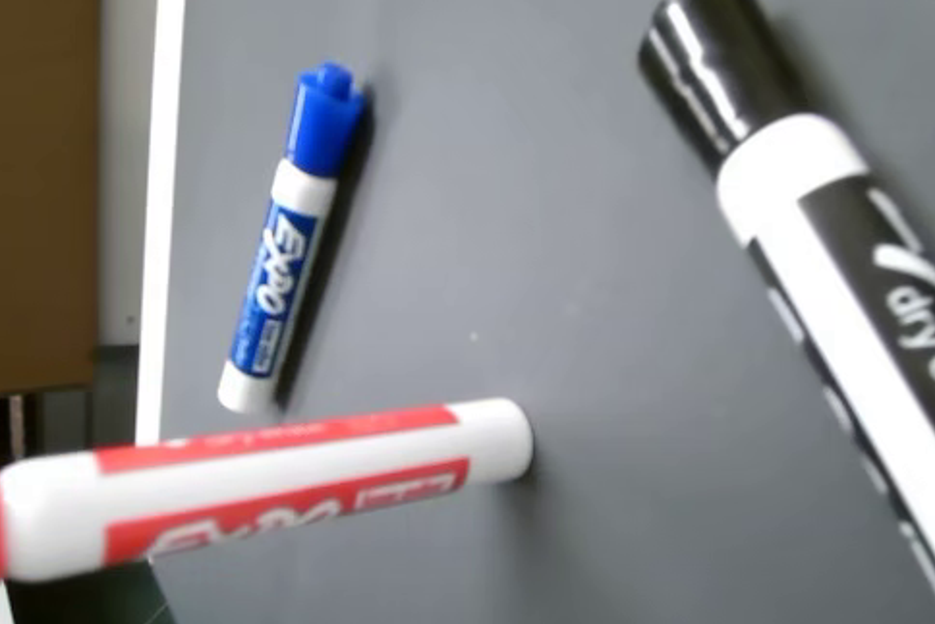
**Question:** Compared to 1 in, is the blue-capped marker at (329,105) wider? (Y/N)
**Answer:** N.

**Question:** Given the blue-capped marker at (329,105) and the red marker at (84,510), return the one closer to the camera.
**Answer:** The red marker.

